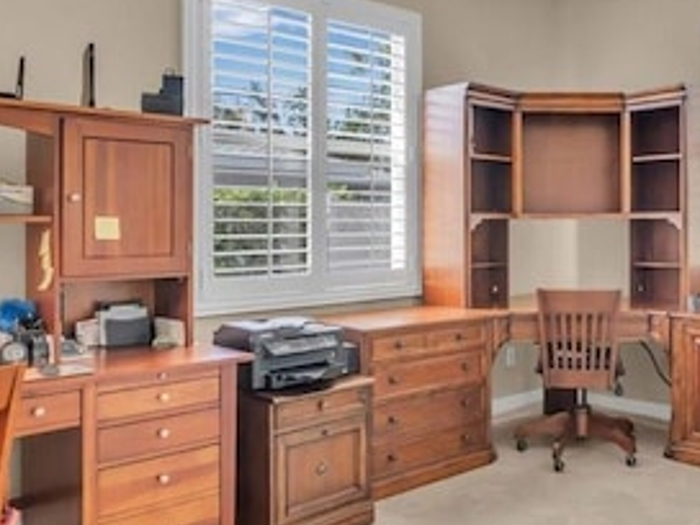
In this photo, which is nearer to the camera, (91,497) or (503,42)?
(91,497)

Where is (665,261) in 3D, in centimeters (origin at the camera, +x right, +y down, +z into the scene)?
(212, 0, 489)

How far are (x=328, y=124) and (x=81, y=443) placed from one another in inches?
83.1

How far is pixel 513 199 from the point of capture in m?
4.81

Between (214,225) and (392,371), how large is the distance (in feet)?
3.77

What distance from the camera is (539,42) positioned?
5.47 metres

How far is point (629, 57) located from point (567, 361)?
2.30m

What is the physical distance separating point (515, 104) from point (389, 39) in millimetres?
868

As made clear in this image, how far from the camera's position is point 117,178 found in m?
3.32

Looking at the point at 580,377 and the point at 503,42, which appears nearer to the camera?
the point at 580,377

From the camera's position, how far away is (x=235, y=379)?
3.37 metres

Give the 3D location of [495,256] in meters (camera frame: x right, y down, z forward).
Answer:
(0.98, -0.04, 5.08)

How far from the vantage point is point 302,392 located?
11.5ft

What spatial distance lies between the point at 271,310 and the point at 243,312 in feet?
0.52

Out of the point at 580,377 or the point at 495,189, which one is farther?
the point at 495,189

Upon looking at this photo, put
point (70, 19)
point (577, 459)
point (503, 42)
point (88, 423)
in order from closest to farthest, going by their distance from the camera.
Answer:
point (88, 423) → point (70, 19) → point (577, 459) → point (503, 42)

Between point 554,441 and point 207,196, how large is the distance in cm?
240

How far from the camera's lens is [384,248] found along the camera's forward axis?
4717mm

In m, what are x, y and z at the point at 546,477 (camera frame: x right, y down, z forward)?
(1.06, 1.15, 4.07)

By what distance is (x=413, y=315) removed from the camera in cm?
443

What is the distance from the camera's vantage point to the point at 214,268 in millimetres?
4076

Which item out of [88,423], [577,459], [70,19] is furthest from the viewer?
[577,459]

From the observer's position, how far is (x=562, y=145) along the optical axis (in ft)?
16.4
